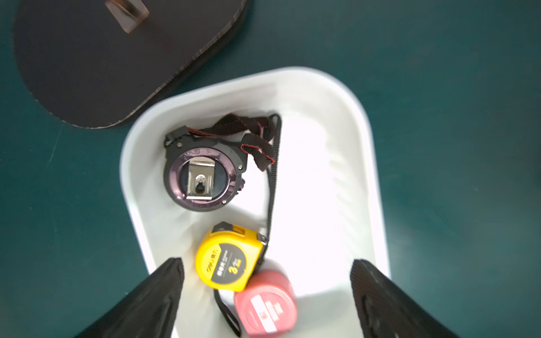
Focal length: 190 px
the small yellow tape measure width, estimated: 53mm
